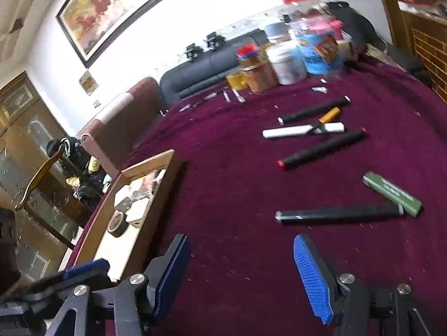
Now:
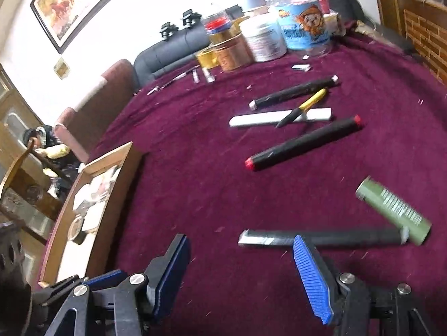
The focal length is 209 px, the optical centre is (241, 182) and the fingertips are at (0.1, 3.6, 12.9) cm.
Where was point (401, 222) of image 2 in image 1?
[398, 199]
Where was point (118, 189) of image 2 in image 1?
[162, 189]
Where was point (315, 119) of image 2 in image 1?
[332, 131]
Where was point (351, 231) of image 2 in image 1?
[358, 208]
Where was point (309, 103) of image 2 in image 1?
[326, 118]
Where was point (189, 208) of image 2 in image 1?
[230, 202]
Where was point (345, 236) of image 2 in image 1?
[353, 212]
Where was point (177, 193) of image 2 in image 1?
[218, 191]
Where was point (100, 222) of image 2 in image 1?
[146, 214]
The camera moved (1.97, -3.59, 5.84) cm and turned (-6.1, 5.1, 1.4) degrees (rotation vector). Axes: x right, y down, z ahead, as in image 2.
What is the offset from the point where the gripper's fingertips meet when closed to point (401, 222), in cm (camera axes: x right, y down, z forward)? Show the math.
Same point in image 1: (398, 199)
Lens distortion: too large to triangulate
Depth by eye ≈ 13.1 cm
Right of the camera ≈ 13.1 cm
Down from the camera ≈ 3.2 cm
Offset = (right, down, depth) − fingertips = (13.1, 3.2, 13.1) − (0.1, 3.6, 12.9) = (13.0, -0.4, 0.2) cm
Would the fingertips close on that exact spot? no
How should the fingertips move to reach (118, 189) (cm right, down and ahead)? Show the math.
Same point in image 1: (162, 189)
Lens distortion: too large to triangulate
Depth by eye ≈ 29.2 cm
Right of the camera ≈ -19.6 cm
Down from the camera ≈ 1.1 cm
Offset = (right, down, depth) − fingertips = (-19.6, 1.1, 29.2) − (0.1, 3.6, 12.9) = (-19.7, -2.5, 16.3) cm
Would the fingertips close on that exact spot? no
